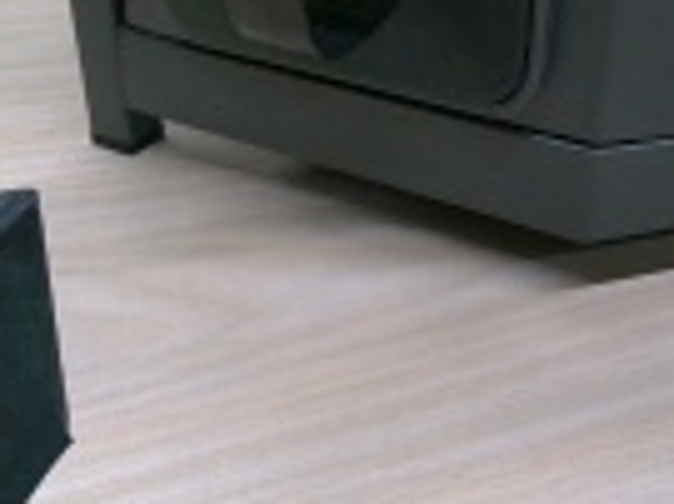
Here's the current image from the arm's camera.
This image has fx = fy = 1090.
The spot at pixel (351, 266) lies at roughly 0.245 m from the camera.
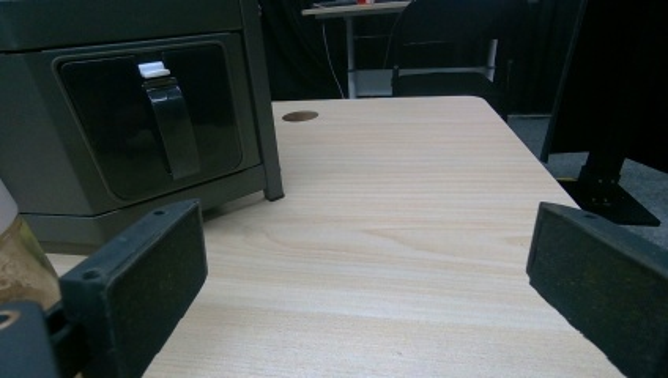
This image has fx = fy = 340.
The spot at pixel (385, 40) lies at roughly 1.994 m from the camera.
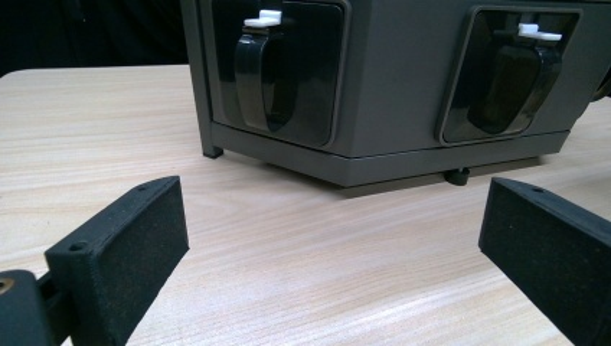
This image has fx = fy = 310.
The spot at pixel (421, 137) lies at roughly 0.238 m from the camera.
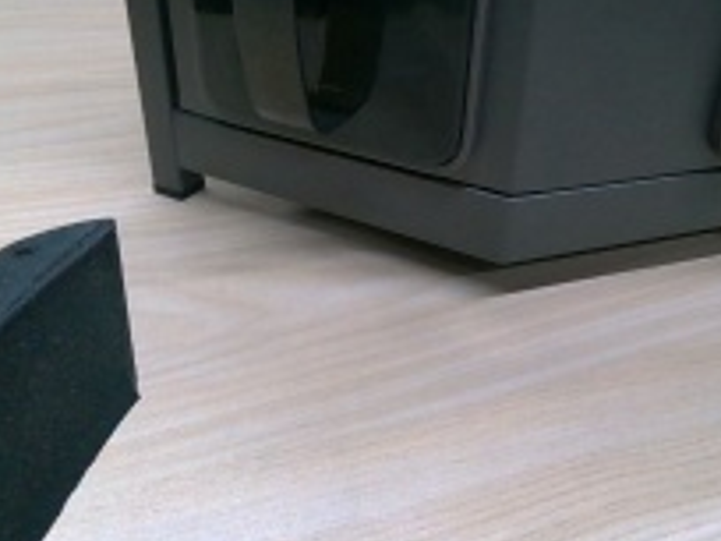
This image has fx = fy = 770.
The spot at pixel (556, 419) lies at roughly 0.195 m from the camera.
